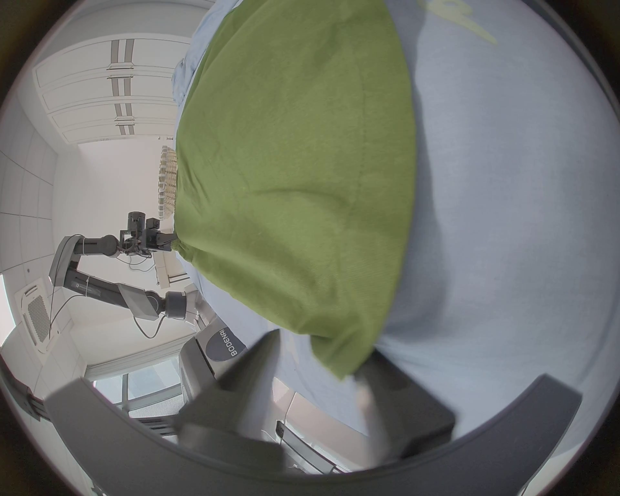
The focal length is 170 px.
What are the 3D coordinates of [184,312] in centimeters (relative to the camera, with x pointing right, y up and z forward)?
(-37.3, -19.0, 40.8)

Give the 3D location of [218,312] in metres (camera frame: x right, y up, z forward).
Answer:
(-0.171, -0.122, 0.280)

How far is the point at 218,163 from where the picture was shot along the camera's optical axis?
17.4cm

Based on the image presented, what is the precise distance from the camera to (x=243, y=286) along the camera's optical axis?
0.609 ft

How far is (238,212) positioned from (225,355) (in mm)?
207

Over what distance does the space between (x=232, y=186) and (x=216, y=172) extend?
1.71 inches

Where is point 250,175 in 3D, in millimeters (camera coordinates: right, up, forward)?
(-55, 69, 146)

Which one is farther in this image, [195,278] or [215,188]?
[195,278]

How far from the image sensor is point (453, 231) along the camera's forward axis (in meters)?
0.042

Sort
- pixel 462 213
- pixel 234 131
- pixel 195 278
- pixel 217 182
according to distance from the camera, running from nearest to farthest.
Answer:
pixel 462 213, pixel 234 131, pixel 217 182, pixel 195 278

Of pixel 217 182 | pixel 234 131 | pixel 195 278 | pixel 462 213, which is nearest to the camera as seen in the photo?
pixel 462 213

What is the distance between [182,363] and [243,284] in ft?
0.664

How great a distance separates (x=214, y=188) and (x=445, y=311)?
9.89 inches

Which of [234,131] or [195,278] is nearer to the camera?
[234,131]

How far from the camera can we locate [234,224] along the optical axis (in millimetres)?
182

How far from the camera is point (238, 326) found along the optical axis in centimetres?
21.7

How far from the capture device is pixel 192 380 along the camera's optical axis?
16.8 cm

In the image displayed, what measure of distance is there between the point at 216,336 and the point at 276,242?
0.756 feet

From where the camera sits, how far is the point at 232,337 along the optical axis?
0.234 metres

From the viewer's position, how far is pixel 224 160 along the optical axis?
165mm

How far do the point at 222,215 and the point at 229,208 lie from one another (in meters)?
0.023

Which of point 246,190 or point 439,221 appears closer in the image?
point 439,221

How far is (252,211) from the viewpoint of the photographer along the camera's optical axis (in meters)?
0.156
